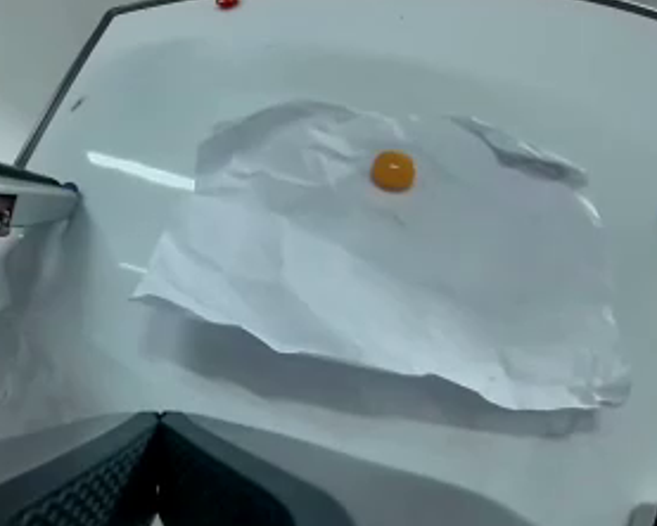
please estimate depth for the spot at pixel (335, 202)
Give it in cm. 26 cm
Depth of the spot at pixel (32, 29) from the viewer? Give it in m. 1.74 m
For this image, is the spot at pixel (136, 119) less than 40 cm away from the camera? Yep
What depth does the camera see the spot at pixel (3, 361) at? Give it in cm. 20 cm
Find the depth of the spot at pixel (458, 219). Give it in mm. 259 mm
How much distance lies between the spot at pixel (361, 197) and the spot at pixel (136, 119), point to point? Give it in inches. 9 in
